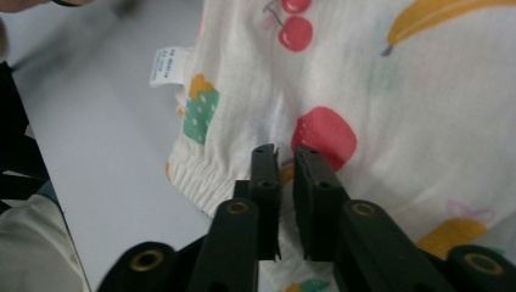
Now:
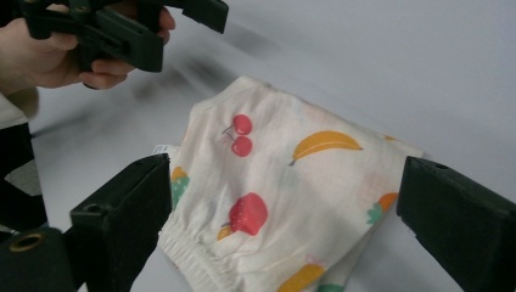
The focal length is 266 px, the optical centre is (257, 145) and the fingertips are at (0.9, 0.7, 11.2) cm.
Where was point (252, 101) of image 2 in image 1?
out of view
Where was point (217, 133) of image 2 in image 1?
[255, 10]
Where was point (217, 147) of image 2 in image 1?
[258, 36]
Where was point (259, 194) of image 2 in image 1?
[334, 107]
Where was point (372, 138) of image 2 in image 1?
out of view
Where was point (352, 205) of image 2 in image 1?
out of view
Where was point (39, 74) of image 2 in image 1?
out of view
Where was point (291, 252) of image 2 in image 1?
[412, 197]
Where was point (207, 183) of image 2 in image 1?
[250, 95]
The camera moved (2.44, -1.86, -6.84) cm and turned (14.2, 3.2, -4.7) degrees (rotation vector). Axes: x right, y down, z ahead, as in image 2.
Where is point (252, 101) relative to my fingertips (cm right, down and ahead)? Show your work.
Same point in image 1: out of view, so can't triangulate
Depth ~ 20.0 cm
Right of the camera = (x - centre x) * depth / focal length = (252 - 257) * 20.0 / 266 = -0.4 cm
Down from the camera = (y - centre y) * depth / focal length = (101 - 145) * 20.0 / 266 = -3.3 cm
From the fingertips = (right, down, depth) - fingertips = (-0.4, -3.3, 20.0) - (0.9, 0.7, 11.2) = (-1.3, -4.0, 8.8) cm
Between the fingers? no
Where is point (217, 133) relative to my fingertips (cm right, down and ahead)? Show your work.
Same point in image 1: (255, 10)
Lens distortion: small
Without the rotation = (255, 10) rotated by (-14.2, -3.2, 4.7) degrees = (248, 85)
Disparity in y = 85 - 133 = -48 px
Pixels from centre = 85 - 145 = -60 px
Depth = (focal length * move down - pixels from centre * move ahead) / disparity = (266 * (-1.86) - (-60) * (-6.84)) / (-48) = (-494.76 - 410.4) / (-48) = -905.16 / (-48) = 18.9 cm
Right of the camera = (x - centre x) * depth / focal length = (217 - 257) * 18.9 / 266 = -2.8 cm
Down from the camera = (y - centre y) * depth / focal length = (133 - 145) * 18.9 / 266 = -0.9 cm
From the fingertips = (right, down, depth) - fingertips = (-2.8, -0.9, 18.9) - (0.9, 0.7, 11.2) = (-3.7, -1.6, 7.7) cm
Between the fingers? no
